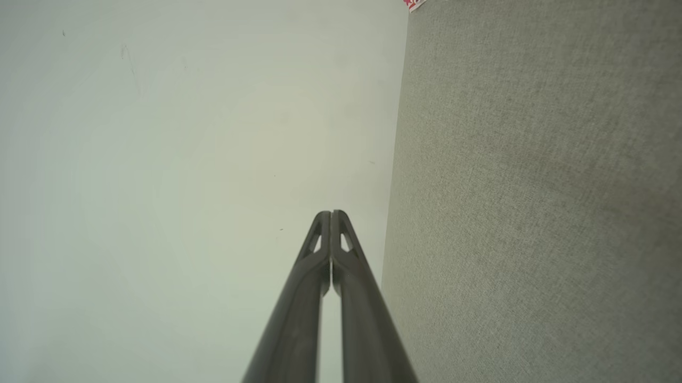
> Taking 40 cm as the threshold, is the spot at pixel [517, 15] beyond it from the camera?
no
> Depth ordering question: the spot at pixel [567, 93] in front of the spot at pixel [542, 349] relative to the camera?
yes
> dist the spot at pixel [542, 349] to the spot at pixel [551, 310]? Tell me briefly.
Roughly 3 cm.
